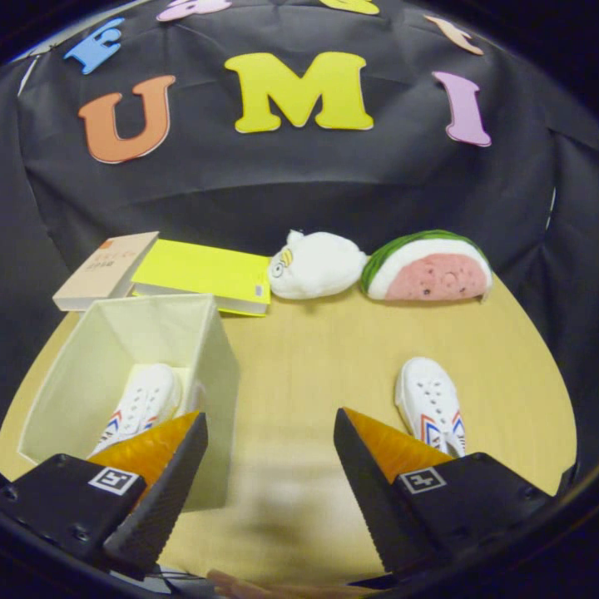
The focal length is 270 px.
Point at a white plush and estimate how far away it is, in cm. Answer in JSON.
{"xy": [315, 267], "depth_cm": 47.4}
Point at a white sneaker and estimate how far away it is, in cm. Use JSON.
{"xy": [426, 393], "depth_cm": 30.2}
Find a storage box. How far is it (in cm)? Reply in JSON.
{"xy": [134, 331], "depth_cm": 35.4}
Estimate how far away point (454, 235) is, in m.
0.434
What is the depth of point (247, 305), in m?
0.493
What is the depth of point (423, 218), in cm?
64.5
